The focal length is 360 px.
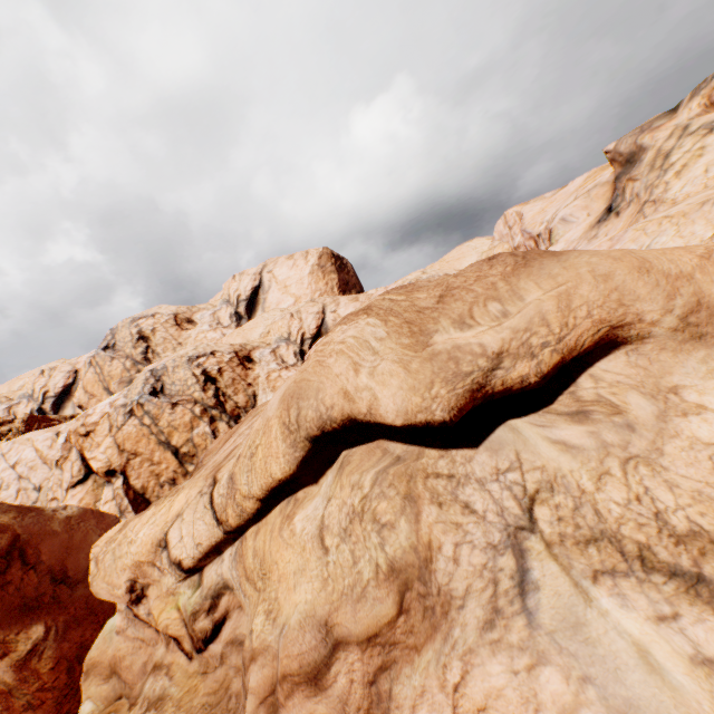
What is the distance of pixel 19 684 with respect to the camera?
1423cm

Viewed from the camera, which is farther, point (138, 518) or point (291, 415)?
point (138, 518)

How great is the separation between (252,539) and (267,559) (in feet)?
2.98

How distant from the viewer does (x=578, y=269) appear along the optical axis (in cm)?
745

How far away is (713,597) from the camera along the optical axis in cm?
445

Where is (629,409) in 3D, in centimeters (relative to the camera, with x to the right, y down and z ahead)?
(495, 96, 648)

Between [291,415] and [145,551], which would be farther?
[145,551]

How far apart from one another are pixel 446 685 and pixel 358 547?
9.32 ft

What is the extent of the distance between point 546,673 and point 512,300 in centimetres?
624

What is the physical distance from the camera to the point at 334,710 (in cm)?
709

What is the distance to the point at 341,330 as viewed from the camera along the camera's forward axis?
9.33 m

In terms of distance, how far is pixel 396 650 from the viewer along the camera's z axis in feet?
21.9

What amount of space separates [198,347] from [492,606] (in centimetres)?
4372

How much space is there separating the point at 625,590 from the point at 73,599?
883 inches

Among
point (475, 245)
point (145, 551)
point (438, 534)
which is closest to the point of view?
point (438, 534)

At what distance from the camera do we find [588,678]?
433 centimetres

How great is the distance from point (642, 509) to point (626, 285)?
421cm

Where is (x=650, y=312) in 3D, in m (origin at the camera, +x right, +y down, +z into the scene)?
(5.72, -0.86, 6.95)

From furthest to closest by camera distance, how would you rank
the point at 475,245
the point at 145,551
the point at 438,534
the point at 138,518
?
the point at 475,245
the point at 138,518
the point at 145,551
the point at 438,534

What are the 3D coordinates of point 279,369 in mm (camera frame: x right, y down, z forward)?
(-9712, 1607, 44719)

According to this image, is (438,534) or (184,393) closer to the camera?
(438,534)

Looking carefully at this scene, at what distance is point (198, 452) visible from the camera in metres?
37.7

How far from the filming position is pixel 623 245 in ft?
54.9
